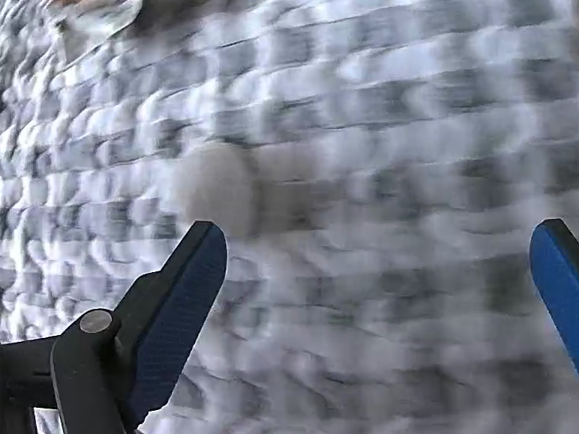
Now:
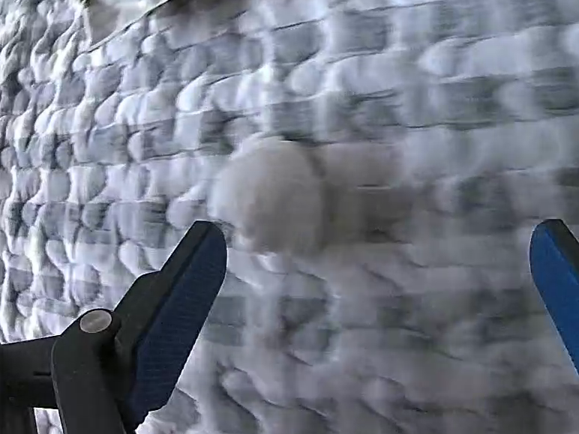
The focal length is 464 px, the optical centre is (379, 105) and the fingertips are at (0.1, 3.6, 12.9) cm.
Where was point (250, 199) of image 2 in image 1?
[192, 195]
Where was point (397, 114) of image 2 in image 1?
[318, 117]
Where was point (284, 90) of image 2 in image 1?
[225, 100]
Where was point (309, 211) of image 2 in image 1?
[242, 203]
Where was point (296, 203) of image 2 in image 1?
[231, 197]
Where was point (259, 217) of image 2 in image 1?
[199, 210]
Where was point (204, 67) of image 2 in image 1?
[160, 82]
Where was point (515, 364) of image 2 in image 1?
[425, 340]
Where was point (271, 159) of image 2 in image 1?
[211, 159]
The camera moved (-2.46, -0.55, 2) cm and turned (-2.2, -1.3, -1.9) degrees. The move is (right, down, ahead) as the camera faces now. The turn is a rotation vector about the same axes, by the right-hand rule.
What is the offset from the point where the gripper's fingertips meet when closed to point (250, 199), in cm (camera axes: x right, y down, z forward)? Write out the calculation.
In image 1: (192, 195)
Lens distortion: too large to triangulate
Estimated depth ≈ 13.1 cm
Right of the camera ≈ -3.8 cm
Down from the camera ≈ 2.8 cm
Offset = (right, down, depth) - fingertips = (-3.8, 2.8, 13.1) - (0.1, 3.6, 12.9) = (-3.9, -0.8, 0.2) cm
Between the fingers? maybe
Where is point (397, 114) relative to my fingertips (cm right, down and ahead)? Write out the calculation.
In image 1: (318, 117)
Lens distortion: small
Without the rotation = (318, 117) rotated by (2.2, 1.3, 1.9) degrees = (329, 97)
Parallax in x = 329 - 397 = -68 px
Pixels from centre = 329 - 379 = -50 px
Depth = (focal length · move right - pixels from centre · move ahead) / parallax = (464 · (-2.46) - (-50) · 2) / (-68) = (-1141.44 - (-100)) / (-68) = -1041.44 / (-68) = 15.3 cm
Right of the camera = (x - centre x) · depth / focal length = (397 - 379) · 15.3 / 464 = 0.6 cm
Down from the camera = (y - centre y) · depth / focal length = (114 - 105) · 15.3 / 464 = 0.3 cm
Offset = (right, down, depth) - fingertips = (0.6, 0.3, 15.3) - (0.1, 3.6, 12.9) = (0.5, -3.3, 2.4) cm
Between the fingers? no
